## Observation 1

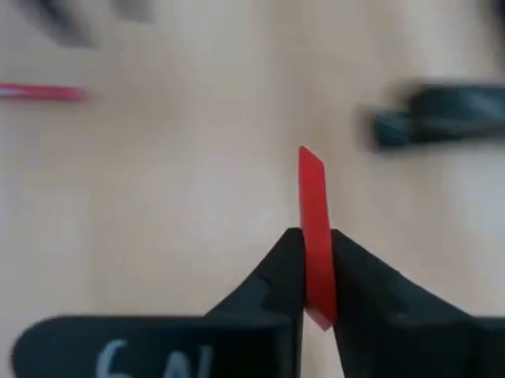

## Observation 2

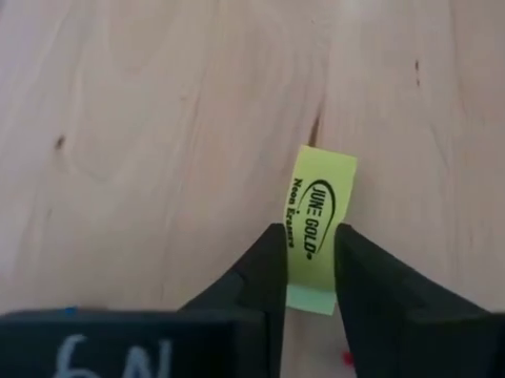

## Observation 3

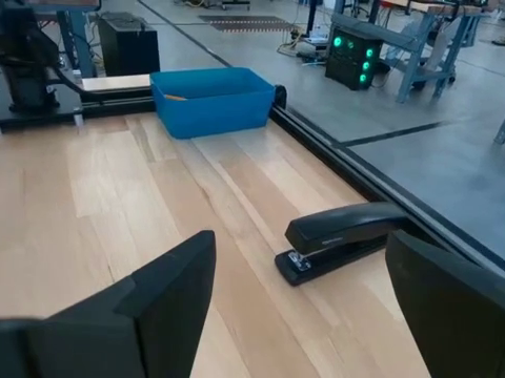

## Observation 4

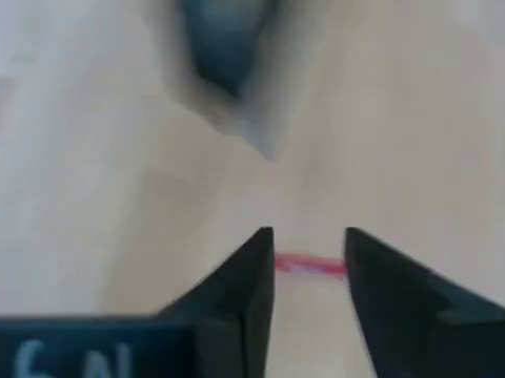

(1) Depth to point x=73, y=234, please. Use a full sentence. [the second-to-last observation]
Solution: From the lens, point x=73, y=234 is about 363 mm away.
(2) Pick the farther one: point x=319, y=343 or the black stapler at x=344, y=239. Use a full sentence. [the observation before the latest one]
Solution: Checking point x=319, y=343 against the black stapler at x=344, y=239, the farther from the camera turns out to be the black stapler at x=344, y=239.
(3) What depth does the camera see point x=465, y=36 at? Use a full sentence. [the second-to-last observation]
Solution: The depth of point x=465, y=36 is 3337 mm.
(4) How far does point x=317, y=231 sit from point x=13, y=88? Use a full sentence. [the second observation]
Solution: From point x=13, y=88 to point x=317, y=231 it is 113 mm.
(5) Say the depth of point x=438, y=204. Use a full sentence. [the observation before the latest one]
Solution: Point x=438, y=204 lies at roughly 1893 mm from the camera.
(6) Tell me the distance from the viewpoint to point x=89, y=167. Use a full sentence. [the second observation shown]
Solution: Point x=89, y=167 lies at roughly 114 mm from the camera.
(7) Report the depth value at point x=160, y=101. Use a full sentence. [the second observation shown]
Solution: The picture puts point x=160, y=101 at a depth of 119 mm.
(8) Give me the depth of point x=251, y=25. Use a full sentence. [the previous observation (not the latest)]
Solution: The range from the camera to point x=251, y=25 is 4959 mm.
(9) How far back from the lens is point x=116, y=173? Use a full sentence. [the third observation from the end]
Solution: From the lens, point x=116, y=173 is about 113 mm away.
